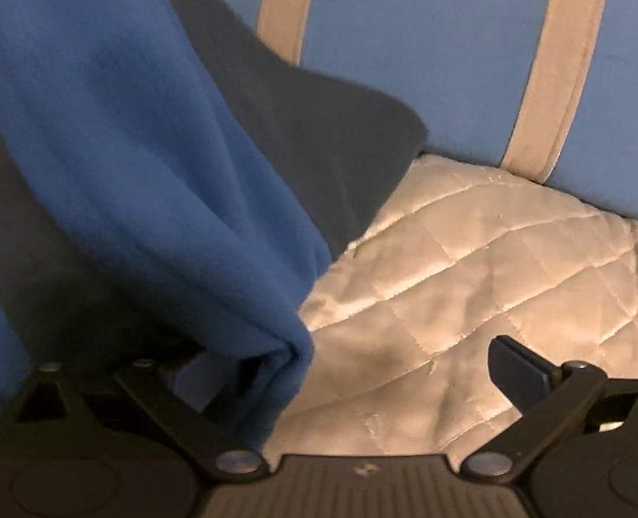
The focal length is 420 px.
Less than 190 mm from the camera: is that where the silver quilted seat cover at pixel [510, 261] is?
a) No
b) Yes
-> a)
I want to know how far point [434, 176] is from the camera.
a) 302 mm
b) 610 mm
-> a)
What is the depth value of point [322, 361]?
a) 218 mm
b) 704 mm
c) 121 mm
d) 392 mm
-> a)
Estimate depth: point [348, 61].
a) 328 mm
b) 460 mm
c) 234 mm
-> a)
How far back from the lens is point [608, 328]?
a) 1205 mm
b) 384 mm
c) 681 mm
d) 217 mm
-> d)
For point [117, 386] and point [331, 388], which is farther from the camera?
a) point [117, 386]
b) point [331, 388]
-> b)
